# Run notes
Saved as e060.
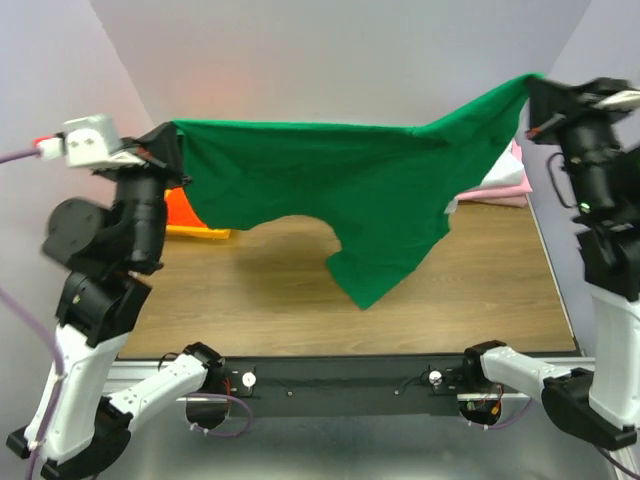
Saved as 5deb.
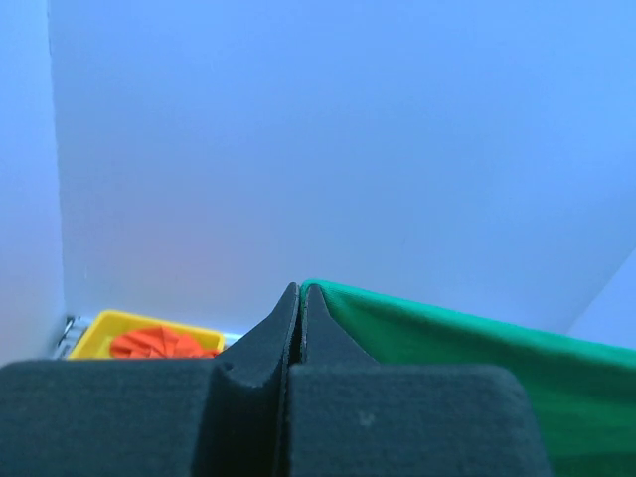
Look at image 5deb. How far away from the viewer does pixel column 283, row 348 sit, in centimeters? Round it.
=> 9 cm
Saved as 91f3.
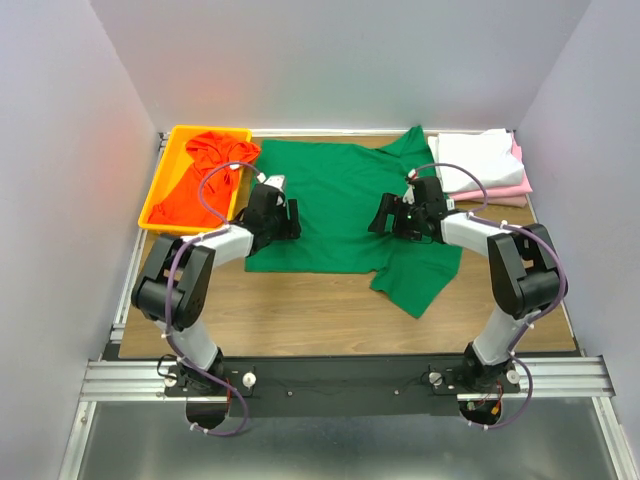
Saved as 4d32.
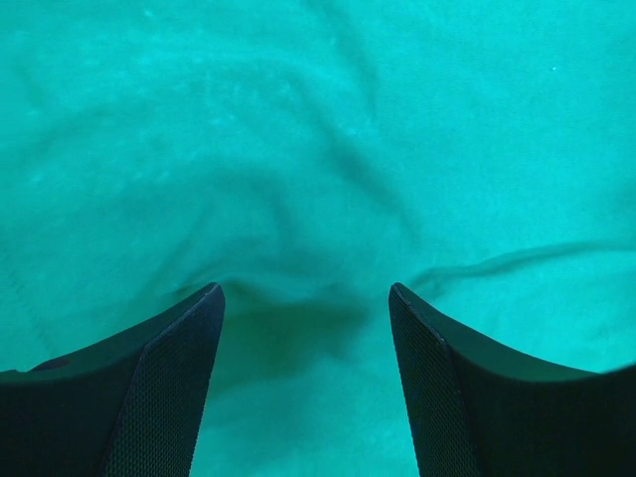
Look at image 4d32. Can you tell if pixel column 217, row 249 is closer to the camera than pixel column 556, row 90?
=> yes
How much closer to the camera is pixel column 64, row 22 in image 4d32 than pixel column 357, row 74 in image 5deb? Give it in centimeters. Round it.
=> 50 cm
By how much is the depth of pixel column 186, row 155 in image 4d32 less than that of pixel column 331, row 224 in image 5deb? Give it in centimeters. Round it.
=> 62 cm
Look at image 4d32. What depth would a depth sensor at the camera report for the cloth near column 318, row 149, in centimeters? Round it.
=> 16 cm
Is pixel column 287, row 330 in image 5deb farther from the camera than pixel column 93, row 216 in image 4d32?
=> no
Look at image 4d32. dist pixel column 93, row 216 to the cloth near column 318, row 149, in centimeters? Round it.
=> 9 cm
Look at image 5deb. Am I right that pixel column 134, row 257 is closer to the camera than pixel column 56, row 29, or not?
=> no
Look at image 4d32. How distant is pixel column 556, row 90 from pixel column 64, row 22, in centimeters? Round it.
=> 22 cm
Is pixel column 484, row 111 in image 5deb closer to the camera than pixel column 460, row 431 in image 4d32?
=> no
